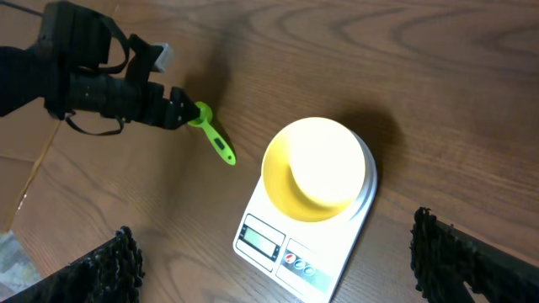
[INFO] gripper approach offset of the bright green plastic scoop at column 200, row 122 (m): 0.387
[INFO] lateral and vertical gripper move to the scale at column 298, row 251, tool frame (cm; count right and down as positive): (+3.9, +19.0)
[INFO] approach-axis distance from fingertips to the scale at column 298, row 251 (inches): 7.5
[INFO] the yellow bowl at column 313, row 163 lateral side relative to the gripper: right
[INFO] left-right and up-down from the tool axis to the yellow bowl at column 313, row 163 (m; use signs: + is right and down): (+0.057, +0.086)
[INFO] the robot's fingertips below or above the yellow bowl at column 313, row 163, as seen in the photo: below
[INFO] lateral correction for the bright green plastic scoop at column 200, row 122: left
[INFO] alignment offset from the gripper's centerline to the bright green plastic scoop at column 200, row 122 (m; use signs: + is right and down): (-0.119, +0.085)
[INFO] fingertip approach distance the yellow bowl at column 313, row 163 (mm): 233
